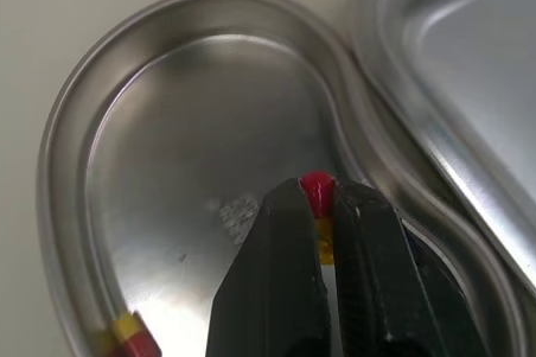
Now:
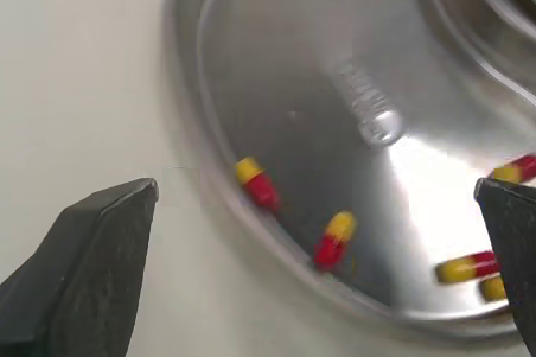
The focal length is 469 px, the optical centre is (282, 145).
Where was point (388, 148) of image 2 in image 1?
hidden
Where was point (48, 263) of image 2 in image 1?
on the gripper
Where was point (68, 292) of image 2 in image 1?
on the gripper
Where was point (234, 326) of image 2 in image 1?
out of view
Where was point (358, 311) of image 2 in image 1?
out of view
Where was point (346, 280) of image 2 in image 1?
out of view
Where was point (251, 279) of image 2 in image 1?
out of view
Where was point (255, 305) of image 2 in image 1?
out of view
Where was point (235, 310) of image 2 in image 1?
out of view
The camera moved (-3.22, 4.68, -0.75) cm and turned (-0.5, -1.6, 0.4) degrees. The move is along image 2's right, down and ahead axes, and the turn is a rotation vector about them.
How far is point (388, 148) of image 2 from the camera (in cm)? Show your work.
In image 1: hidden, so can't triangulate
Depth by eye ≈ 16.8 cm
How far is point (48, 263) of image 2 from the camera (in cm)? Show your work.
In image 1: it moves with the camera, so can't triangulate
Depth by eye ≈ 6.3 cm
